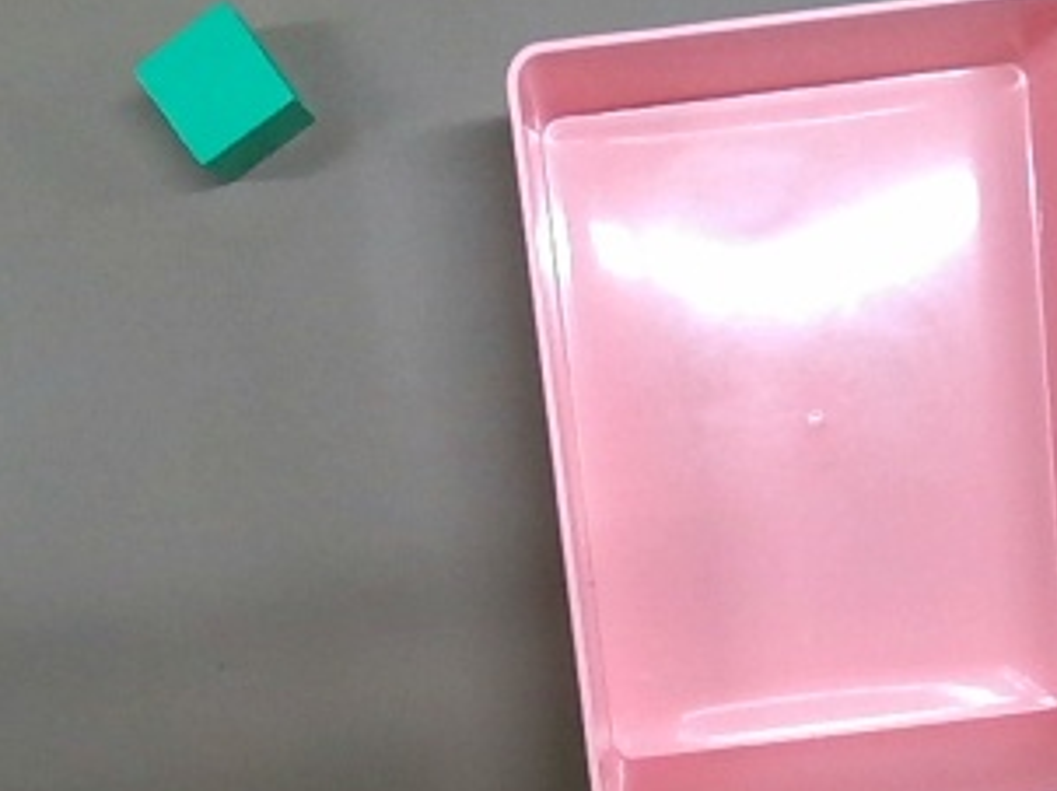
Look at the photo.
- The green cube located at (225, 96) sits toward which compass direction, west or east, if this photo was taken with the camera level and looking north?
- West
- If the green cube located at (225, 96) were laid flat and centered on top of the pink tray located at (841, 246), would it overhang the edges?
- No
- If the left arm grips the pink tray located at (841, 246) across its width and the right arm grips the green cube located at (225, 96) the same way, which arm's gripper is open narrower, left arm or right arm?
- Right arm
